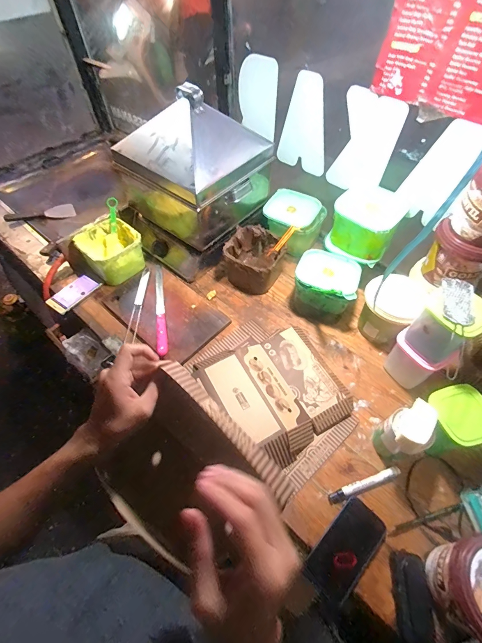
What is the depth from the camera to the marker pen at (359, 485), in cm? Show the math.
Opposite edges: (328, 501), (400, 470)
Physical size across the line of sight ≈ 14.5 cm
Size in pixels = √((400 - 328)² + (501 - 470)²) = 78 px
Focal length ≈ 310 px
Depth = focal length × physical size / size in pixels = 310 × 14.5 / 78 = 57.6 cm
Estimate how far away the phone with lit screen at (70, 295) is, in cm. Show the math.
Opposite edges: (53, 309), (92, 279)
Physical size across the line of sight ≈ 13.3 cm
Size in pixels = √((92 - 53)² + (309 - 279)²) = 49 px
Depth = focal length × physical size / size in pixels = 310 × 13.3 / 49 = 84.1 cm
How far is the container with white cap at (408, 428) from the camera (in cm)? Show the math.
Opposite edges: (374, 449), (437, 414)
Physical size across the line of sight ≈ 13.3 cm
Size in pixels = √((437 - 374)² + (449 - 414)²) = 72 px
Depth = focal length × physical size / size in pixels = 310 × 13.3 / 72 = 57.3 cm
